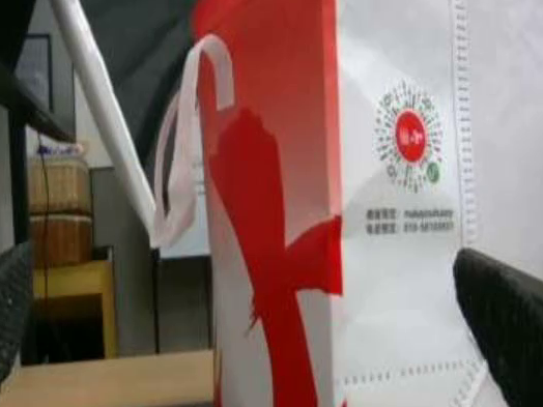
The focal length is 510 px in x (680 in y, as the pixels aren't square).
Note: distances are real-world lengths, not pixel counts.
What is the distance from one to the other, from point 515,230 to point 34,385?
0.677 meters

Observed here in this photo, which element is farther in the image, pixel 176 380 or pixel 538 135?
pixel 176 380

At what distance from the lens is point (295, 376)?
0.317 m

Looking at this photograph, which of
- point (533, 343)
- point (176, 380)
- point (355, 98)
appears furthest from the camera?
point (176, 380)

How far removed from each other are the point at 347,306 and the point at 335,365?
0.025 meters

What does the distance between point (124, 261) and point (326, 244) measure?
2783 mm

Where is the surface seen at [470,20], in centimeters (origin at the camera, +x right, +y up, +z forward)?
(11.6, 8.1, 32.3)

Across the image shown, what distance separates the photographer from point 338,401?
280mm

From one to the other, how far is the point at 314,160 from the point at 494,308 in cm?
17.7

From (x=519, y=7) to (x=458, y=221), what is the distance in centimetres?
10.5

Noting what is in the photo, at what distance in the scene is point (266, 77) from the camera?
32.3 cm

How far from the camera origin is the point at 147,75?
1.108 m

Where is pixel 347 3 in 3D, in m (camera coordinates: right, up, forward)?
(0.039, 0.080, 0.285)

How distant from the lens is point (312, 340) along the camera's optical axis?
296 mm

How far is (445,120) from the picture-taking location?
31.5 centimetres

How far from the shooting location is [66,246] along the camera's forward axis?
2.212 metres

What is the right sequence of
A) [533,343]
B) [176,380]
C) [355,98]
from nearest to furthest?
[533,343], [355,98], [176,380]

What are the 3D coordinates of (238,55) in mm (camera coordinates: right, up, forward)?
(-23, 75, 347)

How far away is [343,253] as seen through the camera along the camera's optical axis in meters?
0.284

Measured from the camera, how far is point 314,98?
0.287 m

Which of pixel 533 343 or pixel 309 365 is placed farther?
pixel 309 365

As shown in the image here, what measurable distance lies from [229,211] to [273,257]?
0.203 feet

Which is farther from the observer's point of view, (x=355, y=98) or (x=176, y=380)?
(x=176, y=380)
